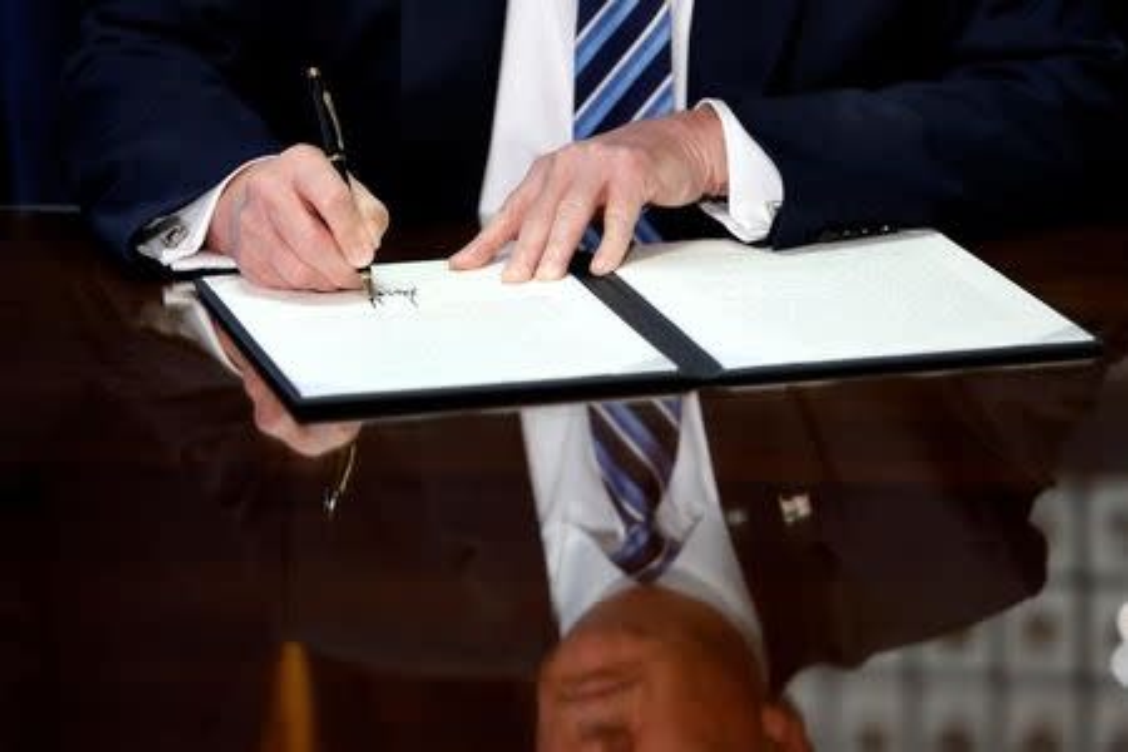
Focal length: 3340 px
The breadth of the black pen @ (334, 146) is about 0.01 metres.
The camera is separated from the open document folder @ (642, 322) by 1.78 metres.
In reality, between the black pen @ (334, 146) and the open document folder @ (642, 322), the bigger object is the open document folder.
